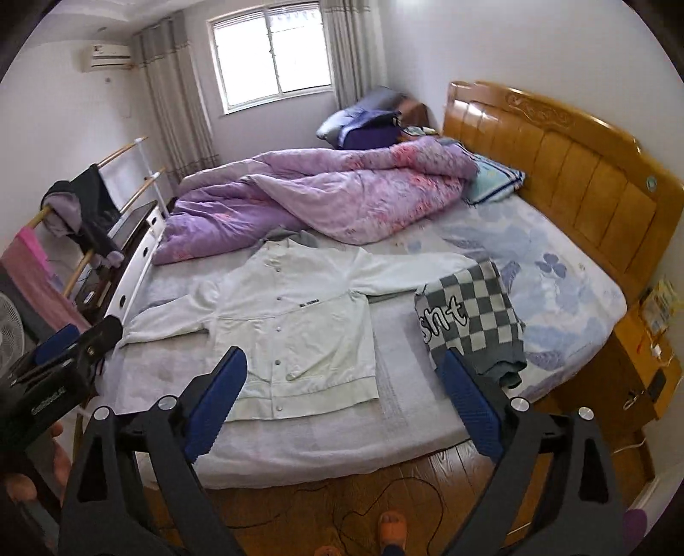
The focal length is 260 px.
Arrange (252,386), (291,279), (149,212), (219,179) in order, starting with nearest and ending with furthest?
1. (252,386)
2. (291,279)
3. (219,179)
4. (149,212)

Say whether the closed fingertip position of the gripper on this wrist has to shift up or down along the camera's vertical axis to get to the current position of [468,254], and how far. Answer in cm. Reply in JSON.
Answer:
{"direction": "up", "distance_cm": 15.3}

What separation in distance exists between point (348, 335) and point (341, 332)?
21 mm

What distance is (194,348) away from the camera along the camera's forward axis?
30.34 inches

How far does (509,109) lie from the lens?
40.19 inches

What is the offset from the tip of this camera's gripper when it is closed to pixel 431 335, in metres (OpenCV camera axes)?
(0.224, 0.099, 0.521)

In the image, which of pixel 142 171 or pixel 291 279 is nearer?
pixel 291 279

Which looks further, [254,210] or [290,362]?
[254,210]

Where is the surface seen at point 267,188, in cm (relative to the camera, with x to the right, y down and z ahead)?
(-37.0, -45.2, 117.5)

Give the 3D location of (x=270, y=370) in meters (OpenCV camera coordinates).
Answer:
(-0.204, 0.241, 0.687)

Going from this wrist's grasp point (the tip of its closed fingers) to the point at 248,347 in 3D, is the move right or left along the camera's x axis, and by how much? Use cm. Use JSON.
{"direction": "left", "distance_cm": 29.0}

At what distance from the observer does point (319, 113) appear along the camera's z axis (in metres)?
2.946

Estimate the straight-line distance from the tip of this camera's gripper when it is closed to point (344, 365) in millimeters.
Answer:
597

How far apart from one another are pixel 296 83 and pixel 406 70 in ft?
4.652

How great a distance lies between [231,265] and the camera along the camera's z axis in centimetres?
107.3

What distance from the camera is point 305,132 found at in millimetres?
3064

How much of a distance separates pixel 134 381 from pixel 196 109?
314.2 centimetres

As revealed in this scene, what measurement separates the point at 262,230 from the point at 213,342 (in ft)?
1.904

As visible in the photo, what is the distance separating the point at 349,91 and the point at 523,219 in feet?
9.312

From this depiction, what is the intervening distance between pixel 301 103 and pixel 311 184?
2.458 meters

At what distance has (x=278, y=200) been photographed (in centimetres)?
116.5

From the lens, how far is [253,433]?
58.5cm

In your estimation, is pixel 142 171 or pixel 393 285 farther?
pixel 142 171

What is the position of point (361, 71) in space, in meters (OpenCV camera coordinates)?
(0.209, -2.713, 2.592)

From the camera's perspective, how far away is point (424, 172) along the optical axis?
3.790 feet

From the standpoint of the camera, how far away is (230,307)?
86.9 centimetres

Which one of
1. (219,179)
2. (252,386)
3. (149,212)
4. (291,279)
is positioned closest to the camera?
(252,386)
